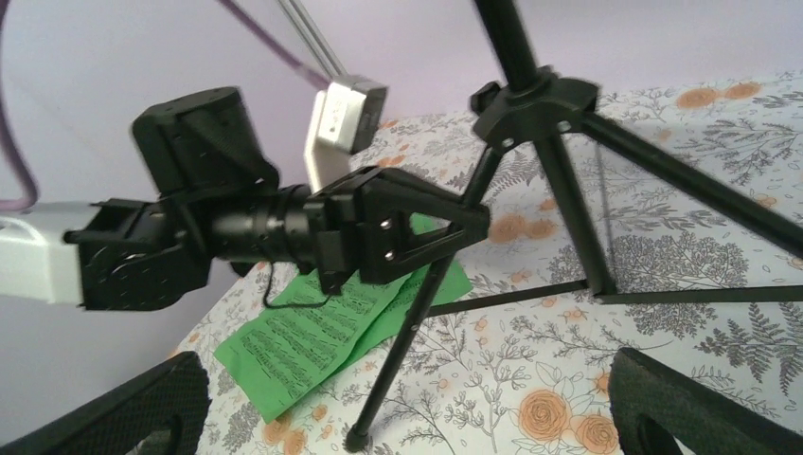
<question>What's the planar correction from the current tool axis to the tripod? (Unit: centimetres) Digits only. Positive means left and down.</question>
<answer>-6.5, -3.8</answer>
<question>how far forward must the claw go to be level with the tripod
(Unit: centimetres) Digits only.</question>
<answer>15.2</answer>
